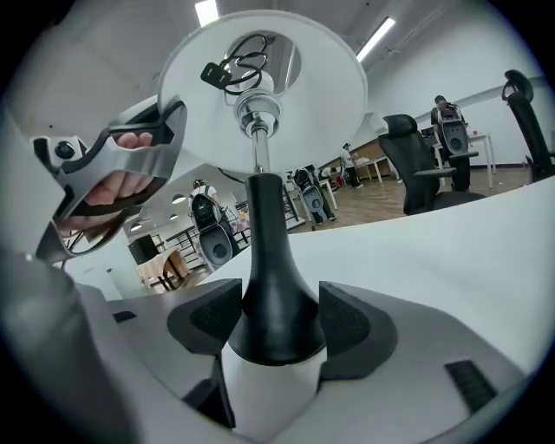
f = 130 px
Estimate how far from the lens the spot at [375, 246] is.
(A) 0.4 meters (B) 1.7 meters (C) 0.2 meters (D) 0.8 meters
C
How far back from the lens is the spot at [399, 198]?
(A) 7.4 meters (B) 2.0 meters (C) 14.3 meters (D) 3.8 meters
B
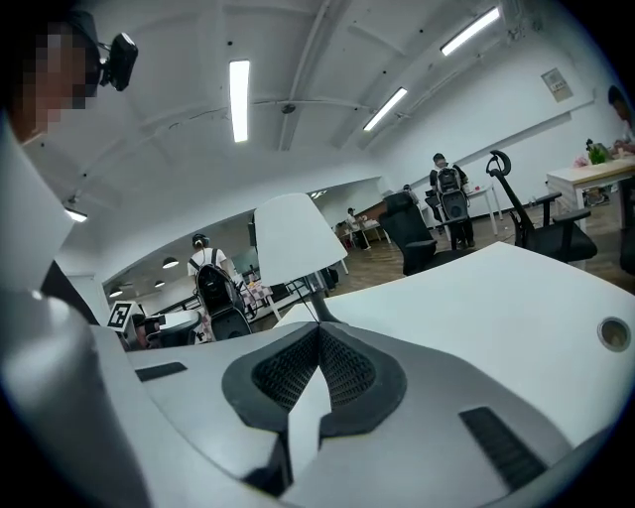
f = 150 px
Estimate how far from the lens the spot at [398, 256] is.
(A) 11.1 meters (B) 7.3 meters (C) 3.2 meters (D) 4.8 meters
C
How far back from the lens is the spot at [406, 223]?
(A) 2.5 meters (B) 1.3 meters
B
